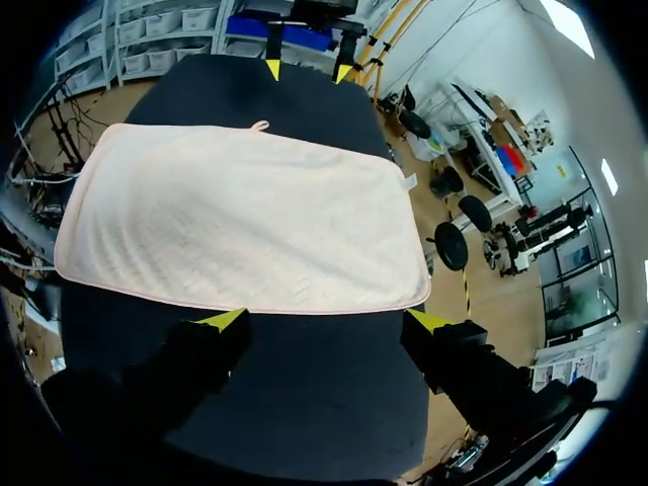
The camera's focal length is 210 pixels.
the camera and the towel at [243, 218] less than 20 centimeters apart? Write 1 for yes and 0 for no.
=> 0
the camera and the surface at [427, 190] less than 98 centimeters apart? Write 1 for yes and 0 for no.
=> 0
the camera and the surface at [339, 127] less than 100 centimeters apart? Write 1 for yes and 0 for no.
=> 1
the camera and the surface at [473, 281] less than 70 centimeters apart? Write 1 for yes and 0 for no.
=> 0
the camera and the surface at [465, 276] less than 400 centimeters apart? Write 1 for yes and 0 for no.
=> 1
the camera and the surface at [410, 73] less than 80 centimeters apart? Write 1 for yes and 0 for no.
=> 0
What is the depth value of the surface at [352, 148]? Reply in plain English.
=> Relative to the camera, the surface at [352, 148] sits at a depth of 46.3 centimeters.
